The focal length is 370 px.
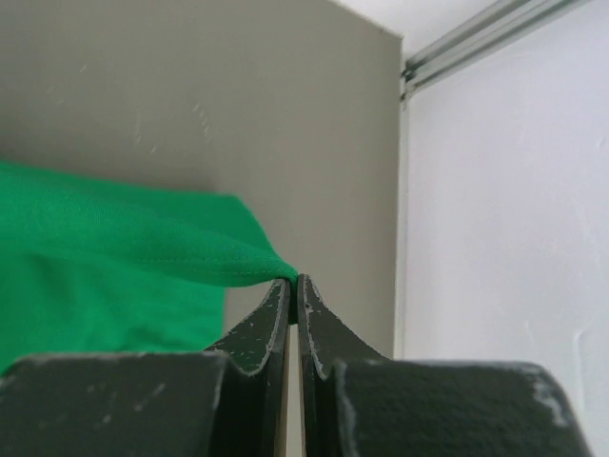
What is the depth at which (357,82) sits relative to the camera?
372mm

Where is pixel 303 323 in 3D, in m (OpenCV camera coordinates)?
(0.000, 0.023, 0.095)

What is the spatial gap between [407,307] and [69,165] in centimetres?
35.0

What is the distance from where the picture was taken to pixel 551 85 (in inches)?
12.82

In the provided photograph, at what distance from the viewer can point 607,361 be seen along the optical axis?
0.878 feet

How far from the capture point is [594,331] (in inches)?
10.89

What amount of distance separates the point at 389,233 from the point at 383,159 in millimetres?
76

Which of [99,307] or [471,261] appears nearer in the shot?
[99,307]

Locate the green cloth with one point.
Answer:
[114, 257]

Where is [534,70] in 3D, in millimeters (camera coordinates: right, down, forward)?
(212, -148, 340)

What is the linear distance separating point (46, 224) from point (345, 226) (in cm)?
23.2

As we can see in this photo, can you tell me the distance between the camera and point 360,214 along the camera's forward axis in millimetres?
360

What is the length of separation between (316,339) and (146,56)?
0.264 meters

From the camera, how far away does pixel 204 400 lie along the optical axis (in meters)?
0.031

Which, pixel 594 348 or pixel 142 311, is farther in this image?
pixel 594 348

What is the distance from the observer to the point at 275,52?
0.324 m

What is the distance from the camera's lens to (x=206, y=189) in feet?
0.927

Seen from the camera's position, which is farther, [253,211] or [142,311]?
[253,211]
